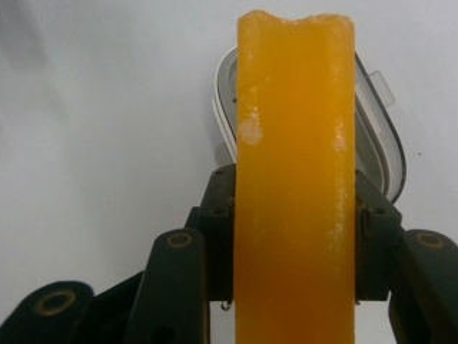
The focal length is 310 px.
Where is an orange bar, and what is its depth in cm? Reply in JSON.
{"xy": [294, 238], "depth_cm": 7.6}
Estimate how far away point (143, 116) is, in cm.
22.8
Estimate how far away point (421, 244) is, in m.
0.071
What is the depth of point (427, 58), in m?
0.233
